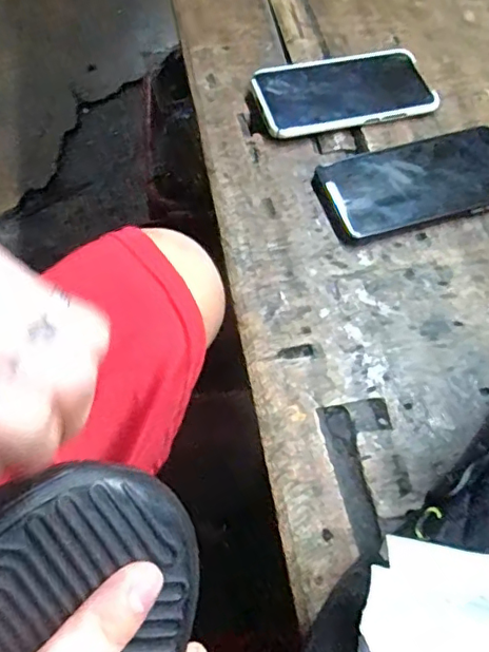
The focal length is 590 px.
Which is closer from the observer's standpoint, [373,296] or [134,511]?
[134,511]

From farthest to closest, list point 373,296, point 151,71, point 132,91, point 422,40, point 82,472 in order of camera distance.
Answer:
point 132,91, point 151,71, point 422,40, point 373,296, point 82,472

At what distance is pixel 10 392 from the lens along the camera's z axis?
0.155 m

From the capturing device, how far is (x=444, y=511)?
30.5 centimetres

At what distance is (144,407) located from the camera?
0.349m

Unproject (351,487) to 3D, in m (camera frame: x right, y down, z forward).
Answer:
(0.068, 0.102, 0.381)

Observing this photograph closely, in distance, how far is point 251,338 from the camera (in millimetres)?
420

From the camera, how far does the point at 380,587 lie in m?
0.287

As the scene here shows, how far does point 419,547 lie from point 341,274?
0.699 ft

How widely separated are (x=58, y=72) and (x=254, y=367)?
1402 mm

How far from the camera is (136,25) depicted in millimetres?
1484

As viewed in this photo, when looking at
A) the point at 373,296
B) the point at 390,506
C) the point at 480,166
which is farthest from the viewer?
the point at 480,166

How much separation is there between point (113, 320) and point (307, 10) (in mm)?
443

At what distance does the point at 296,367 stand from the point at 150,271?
0.442 ft

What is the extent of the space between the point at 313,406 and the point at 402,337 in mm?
86

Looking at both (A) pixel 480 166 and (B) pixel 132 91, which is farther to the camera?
(B) pixel 132 91

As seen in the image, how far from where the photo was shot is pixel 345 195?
0.471 m

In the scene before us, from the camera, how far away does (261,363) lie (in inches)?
16.20

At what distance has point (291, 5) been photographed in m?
0.589

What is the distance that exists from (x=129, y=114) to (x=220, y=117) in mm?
1001

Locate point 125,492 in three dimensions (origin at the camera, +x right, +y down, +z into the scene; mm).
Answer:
(-40, 56, 202)

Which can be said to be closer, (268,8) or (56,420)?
(56,420)

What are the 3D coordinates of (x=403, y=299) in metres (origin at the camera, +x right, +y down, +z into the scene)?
(0.119, -0.020, 0.444)
